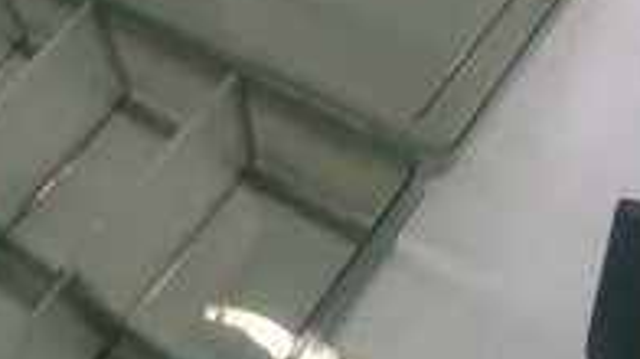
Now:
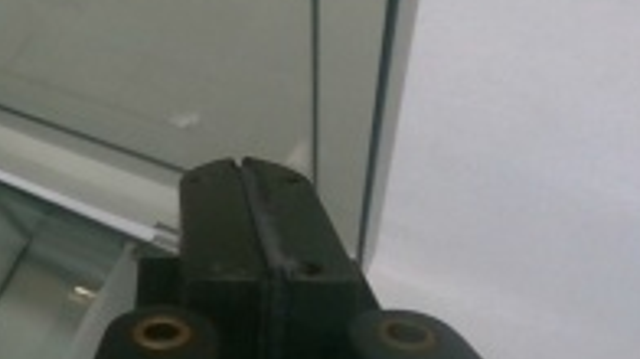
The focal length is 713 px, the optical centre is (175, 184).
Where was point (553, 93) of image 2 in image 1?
out of view
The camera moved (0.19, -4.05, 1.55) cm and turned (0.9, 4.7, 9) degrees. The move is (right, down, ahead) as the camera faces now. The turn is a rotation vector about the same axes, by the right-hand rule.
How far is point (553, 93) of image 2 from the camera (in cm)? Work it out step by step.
Same point in image 1: out of view, so can't triangulate
Depth by eye ≈ 20.7 cm
